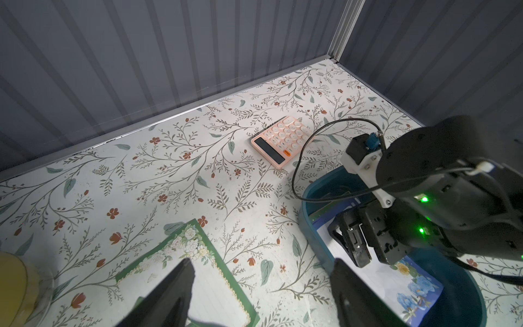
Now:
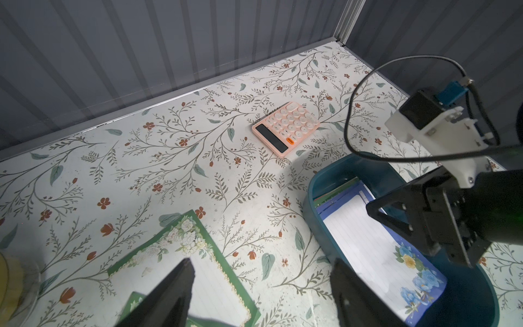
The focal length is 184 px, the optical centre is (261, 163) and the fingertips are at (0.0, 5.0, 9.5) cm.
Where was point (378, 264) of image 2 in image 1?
[372, 272]
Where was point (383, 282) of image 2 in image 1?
[379, 289]
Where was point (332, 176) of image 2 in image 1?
[327, 185]
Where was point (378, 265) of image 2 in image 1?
[372, 272]
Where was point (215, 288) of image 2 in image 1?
[217, 293]
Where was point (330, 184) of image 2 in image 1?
[325, 193]
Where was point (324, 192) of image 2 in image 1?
[318, 201]
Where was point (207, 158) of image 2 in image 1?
[209, 170]
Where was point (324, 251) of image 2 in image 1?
[319, 258]
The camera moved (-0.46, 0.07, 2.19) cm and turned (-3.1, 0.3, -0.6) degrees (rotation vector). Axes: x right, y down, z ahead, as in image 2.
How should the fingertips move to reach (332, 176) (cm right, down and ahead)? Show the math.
Match in image 1: (327, 185)
Lens distortion: small
Corrected for the turn = (327, 185) rotated by (3.1, -0.3, 0.6) degrees = (325, 176)
Shift in x = 325 - 332 = -7 px, too small to triangulate
Estimated depth: about 30.6 cm
Right of the camera: about 11.8 cm
Down from the camera: about 2.0 cm
Offset = (right, down, depth) - fingertips = (11.8, 2.0, 30.6) - (0.0, 5.0, 9.5) = (11.8, -3.0, 21.1) cm
Between the fingers? no
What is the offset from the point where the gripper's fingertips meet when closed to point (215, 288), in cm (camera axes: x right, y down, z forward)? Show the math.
Match in image 1: (217, 293)
Lens distortion: small
Corrected for the turn = (217, 293) rotated by (3.1, -0.3, 0.6) degrees = (216, 278)
Shift in y = 278 - 288 = -10 px
Pixels from centre = 278 - 163 = 115 px
Depth = (focal length * move down - pixels from centre * move ahead) / shift = (184 * 0.07 - 115 * 2.19) / (-10) = (12.88 - 251.85) / (-10) = -238.97 / (-10) = 23.9 cm
Right of the camera: about -5.9 cm
Down from the camera: about 15.3 cm
Offset = (right, down, depth) - fingertips = (-5.9, 15.3, 23.9) - (0.0, 5.0, 9.5) = (-5.9, 10.3, 14.4) cm
Between the fingers? no
